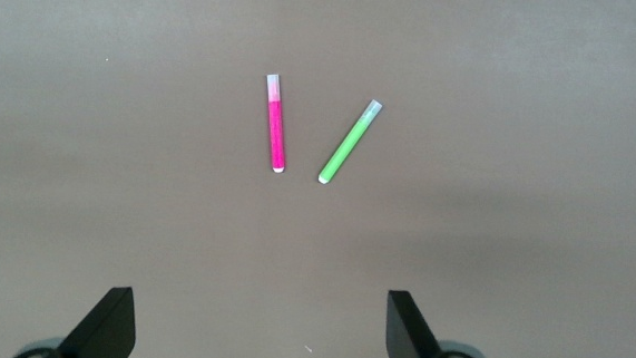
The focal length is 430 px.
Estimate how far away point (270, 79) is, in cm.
57.9
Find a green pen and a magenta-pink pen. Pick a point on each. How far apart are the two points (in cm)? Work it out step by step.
Green pen: at (353, 136), depth ≈ 58.3 cm
Magenta-pink pen: at (272, 80), depth ≈ 57.9 cm
Gap across the image ≈ 13.2 cm
Depth gap = 58.3 - 57.9 = 0.4 cm
Distance = √(gap across the image² + depth gap²) = √(13.2² + 0.4²) = 13.2 cm
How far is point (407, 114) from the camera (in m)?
0.59
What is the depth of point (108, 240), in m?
0.63
